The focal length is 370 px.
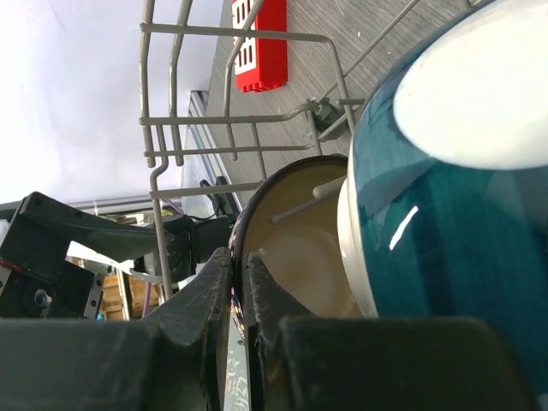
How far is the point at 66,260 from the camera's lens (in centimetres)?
30.7

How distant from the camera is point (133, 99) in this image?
0.66m

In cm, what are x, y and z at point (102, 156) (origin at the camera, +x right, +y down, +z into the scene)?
(-35.1, -10.1, 73.0)

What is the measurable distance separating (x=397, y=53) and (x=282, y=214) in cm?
15.2

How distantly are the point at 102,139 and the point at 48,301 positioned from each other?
489 mm

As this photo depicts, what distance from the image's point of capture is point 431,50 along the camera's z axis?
0.08 m

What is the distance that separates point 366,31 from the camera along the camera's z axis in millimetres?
271

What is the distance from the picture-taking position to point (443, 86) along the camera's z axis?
7.2 centimetres

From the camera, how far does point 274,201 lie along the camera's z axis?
6.56 inches

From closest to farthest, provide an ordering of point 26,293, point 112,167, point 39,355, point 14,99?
1. point 39,355
2. point 26,293
3. point 14,99
4. point 112,167

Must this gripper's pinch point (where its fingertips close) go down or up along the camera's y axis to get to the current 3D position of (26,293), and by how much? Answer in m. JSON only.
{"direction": "down", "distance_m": 0.048}

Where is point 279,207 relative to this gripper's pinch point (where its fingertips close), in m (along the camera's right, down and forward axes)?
(0.018, -0.019, 0.020)

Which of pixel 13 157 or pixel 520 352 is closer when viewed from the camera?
pixel 520 352

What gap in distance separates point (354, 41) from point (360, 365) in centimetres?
28.9

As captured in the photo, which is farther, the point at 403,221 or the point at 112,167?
the point at 112,167

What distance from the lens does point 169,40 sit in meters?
0.60

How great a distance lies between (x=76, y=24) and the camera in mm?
529

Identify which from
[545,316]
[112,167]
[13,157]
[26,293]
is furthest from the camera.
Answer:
[112,167]

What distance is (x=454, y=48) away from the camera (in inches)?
2.96

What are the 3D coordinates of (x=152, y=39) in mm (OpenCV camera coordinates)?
(-199, -271, 592)

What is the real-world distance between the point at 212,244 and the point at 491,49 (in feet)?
1.52

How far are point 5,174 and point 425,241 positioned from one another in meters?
0.82

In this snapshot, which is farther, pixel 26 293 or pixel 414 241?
pixel 26 293

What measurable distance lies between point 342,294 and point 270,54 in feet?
0.89

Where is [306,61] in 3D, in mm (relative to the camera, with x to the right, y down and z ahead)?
(29, -133, 346)

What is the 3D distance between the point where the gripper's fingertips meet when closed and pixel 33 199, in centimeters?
22.6

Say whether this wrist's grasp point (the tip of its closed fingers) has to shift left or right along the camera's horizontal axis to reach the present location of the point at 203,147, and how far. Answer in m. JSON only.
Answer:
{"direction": "left", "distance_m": 0.114}
